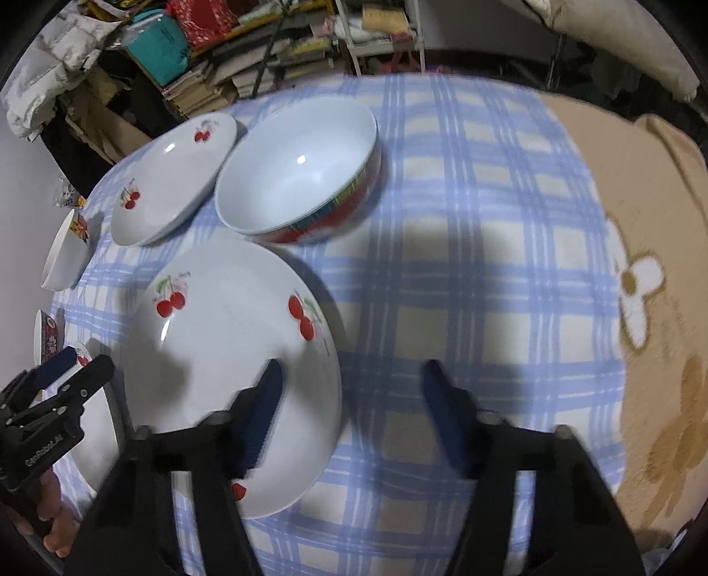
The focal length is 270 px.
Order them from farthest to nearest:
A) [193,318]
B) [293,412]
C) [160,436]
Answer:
[193,318], [293,412], [160,436]

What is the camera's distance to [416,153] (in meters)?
0.179

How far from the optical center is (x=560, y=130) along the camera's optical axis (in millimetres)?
166

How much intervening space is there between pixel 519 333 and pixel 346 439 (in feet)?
0.381

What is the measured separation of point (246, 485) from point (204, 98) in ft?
3.634

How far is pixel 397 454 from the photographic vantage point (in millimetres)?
132

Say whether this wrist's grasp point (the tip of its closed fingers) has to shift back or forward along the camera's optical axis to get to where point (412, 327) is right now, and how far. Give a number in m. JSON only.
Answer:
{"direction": "forward", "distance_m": 0.019}

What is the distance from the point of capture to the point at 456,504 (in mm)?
114

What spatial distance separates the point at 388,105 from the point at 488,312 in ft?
0.674

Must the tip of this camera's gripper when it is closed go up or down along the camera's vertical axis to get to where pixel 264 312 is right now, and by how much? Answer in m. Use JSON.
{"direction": "up", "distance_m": 0.024}

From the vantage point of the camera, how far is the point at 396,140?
0.623 feet

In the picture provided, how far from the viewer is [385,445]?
0.135 metres

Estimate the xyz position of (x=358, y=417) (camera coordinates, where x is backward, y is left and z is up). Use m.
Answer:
(-0.143, -0.003, -0.069)

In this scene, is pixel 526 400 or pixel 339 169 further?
pixel 339 169

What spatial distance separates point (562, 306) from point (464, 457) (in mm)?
120

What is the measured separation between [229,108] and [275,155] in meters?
0.210

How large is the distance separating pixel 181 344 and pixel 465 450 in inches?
8.17

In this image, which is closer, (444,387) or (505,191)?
(444,387)

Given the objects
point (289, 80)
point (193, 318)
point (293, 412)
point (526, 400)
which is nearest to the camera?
point (526, 400)

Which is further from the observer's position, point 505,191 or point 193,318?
point 193,318

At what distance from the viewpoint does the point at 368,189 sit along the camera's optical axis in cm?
13.8

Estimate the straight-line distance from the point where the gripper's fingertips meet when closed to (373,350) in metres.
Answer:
0.024

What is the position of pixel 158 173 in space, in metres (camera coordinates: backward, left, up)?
(-0.262, 0.254, 0.157)

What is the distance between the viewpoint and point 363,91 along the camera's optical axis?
0.229m

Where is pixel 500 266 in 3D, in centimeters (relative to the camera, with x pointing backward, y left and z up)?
(-14.5, -8.8, 1.7)

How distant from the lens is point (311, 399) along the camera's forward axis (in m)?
0.151

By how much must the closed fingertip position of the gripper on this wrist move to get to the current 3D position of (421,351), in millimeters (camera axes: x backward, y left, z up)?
(-15, -36, 5)
